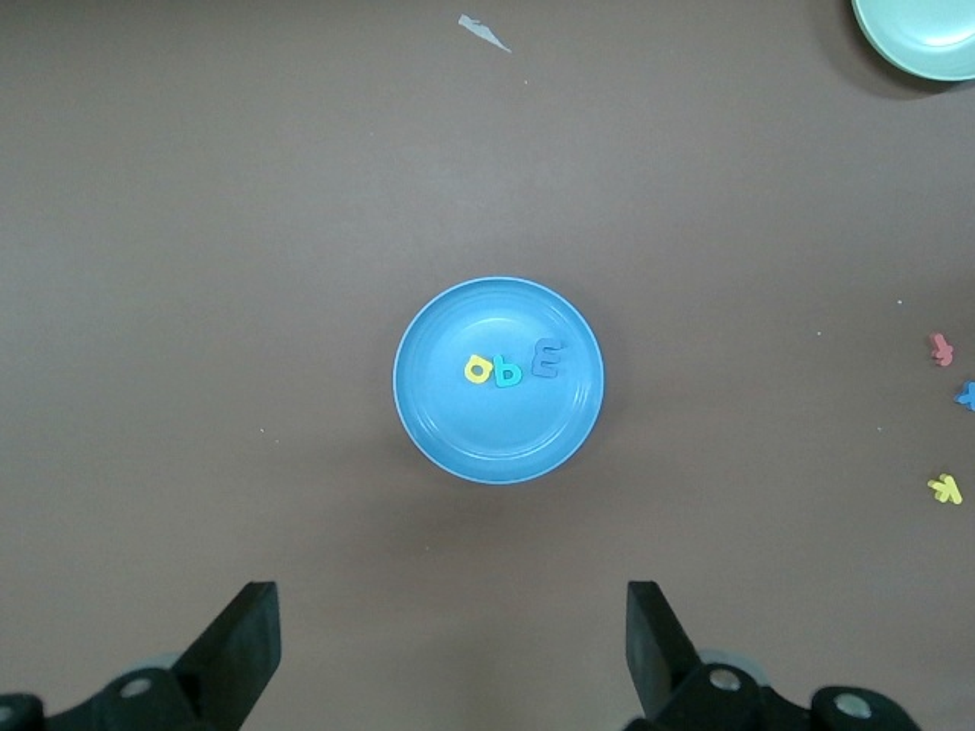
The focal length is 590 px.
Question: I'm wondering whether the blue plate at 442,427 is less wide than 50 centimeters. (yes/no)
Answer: Yes.

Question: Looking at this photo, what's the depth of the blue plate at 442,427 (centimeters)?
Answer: Approx. 57.1 centimeters.

